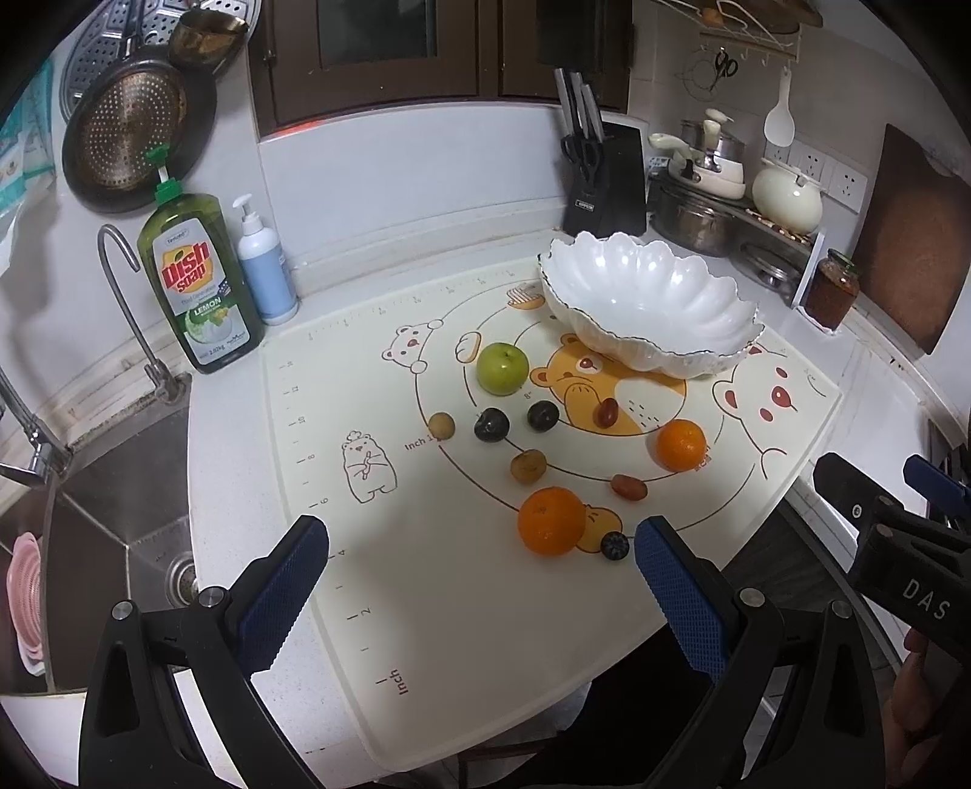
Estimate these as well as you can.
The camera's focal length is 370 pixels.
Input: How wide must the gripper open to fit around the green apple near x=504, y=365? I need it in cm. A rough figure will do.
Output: ~5 centimeters
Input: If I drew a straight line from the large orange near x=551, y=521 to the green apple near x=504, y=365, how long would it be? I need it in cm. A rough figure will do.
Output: ~15 centimeters
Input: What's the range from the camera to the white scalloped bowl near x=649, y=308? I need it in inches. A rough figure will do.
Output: ~18 inches
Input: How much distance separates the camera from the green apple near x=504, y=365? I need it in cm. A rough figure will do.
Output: ~33 centimeters
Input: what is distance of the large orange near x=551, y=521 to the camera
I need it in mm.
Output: ~232 millimeters
